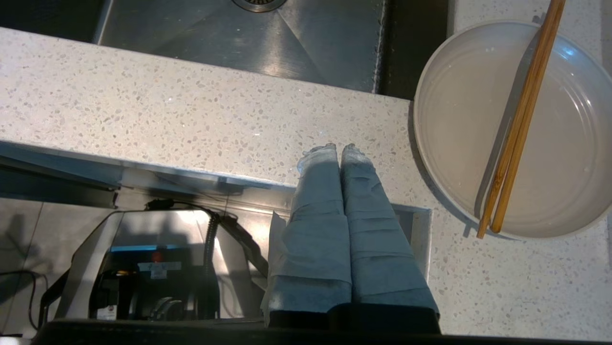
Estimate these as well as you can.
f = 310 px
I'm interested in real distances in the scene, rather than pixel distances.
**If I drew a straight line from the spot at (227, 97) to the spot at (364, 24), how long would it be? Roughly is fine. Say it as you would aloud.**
three hundred eighty-two millimetres

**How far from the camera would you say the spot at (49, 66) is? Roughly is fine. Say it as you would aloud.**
two hundred seventy-two millimetres

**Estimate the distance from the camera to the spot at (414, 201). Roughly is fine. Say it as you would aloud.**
two hundred seventy-eight millimetres

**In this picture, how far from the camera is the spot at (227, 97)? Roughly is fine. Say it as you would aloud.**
two hundred eighty millimetres

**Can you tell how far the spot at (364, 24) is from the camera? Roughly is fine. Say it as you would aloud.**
five hundred fifty-six millimetres

